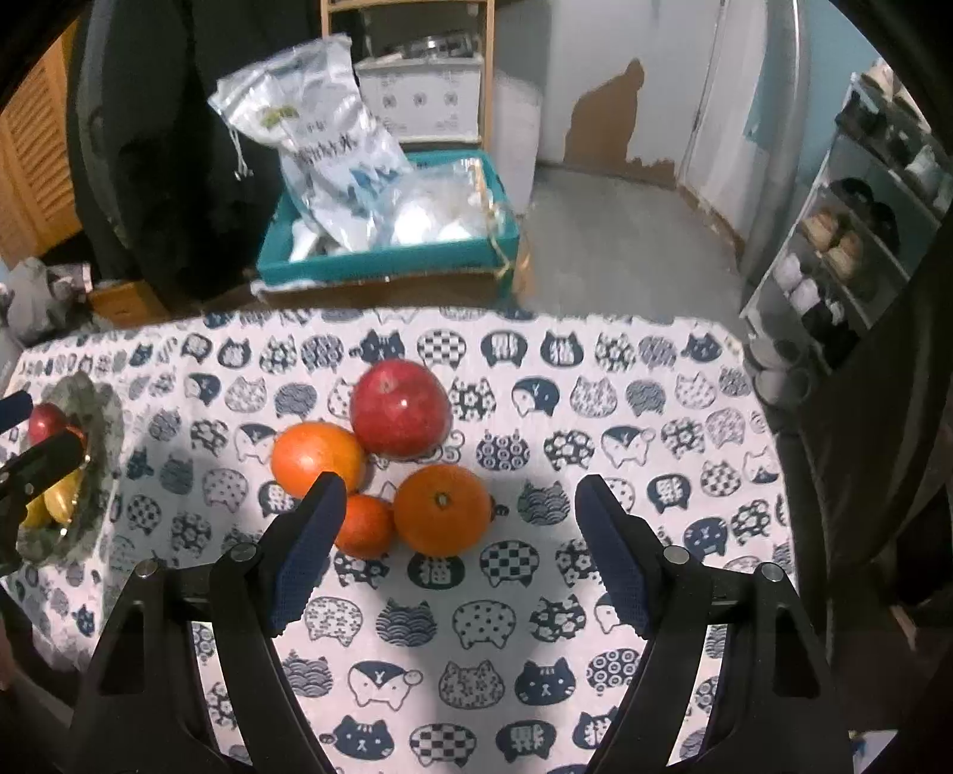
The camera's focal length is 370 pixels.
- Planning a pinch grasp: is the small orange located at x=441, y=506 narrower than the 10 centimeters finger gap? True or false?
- True.
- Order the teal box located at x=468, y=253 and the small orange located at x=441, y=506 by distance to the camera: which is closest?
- The small orange.
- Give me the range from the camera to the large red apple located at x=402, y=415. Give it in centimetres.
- Around 23.0 centimeters.
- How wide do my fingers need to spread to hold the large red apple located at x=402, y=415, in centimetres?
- Around 6.8 centimeters.
